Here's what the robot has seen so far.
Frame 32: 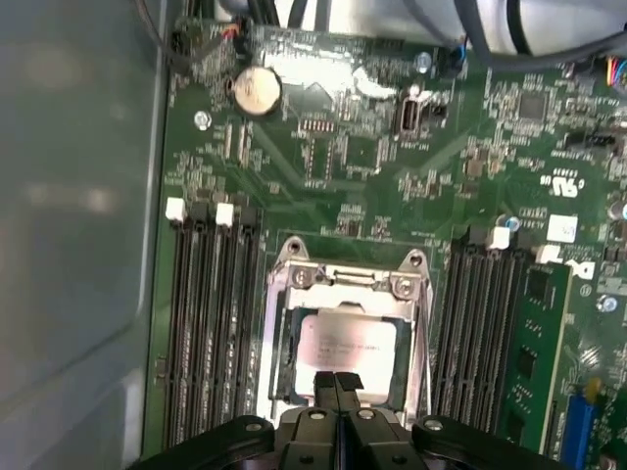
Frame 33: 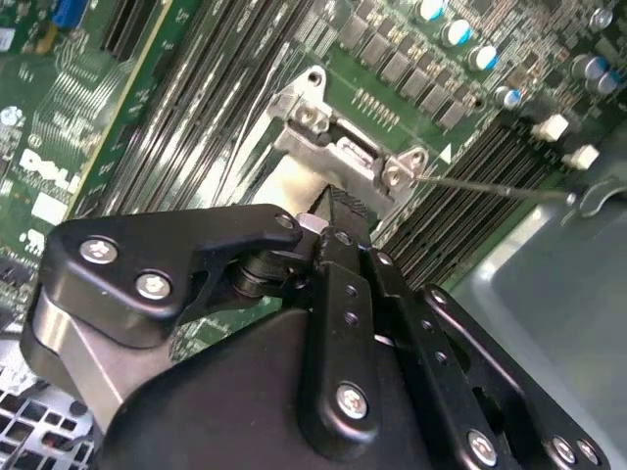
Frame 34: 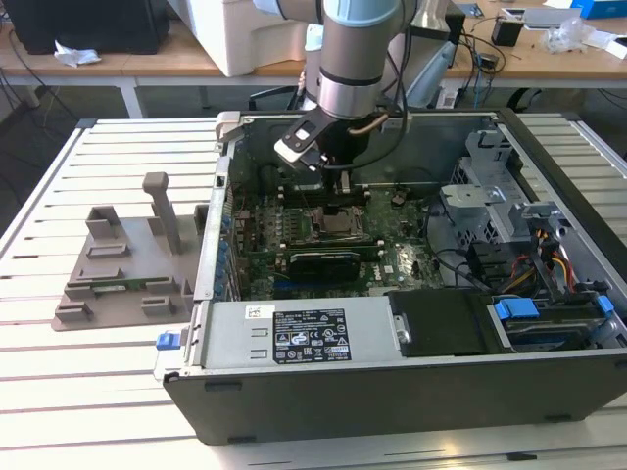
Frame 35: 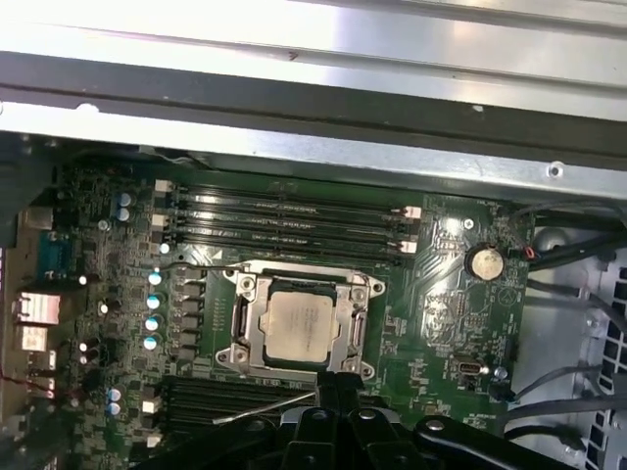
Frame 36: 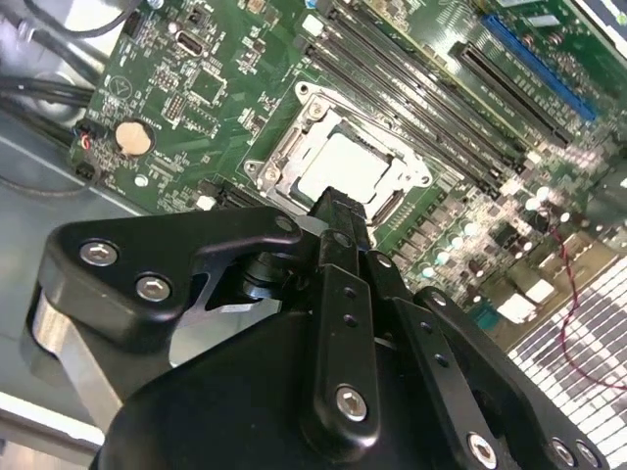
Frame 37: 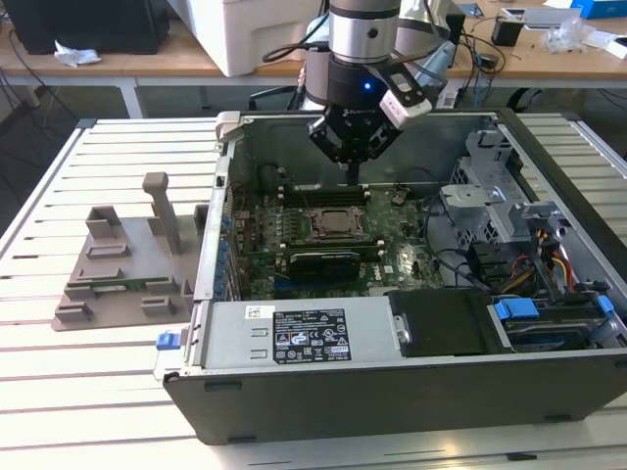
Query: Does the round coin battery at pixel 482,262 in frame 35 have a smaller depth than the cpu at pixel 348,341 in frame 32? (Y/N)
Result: N
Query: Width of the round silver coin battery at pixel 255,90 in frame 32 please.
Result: 0.9 inches
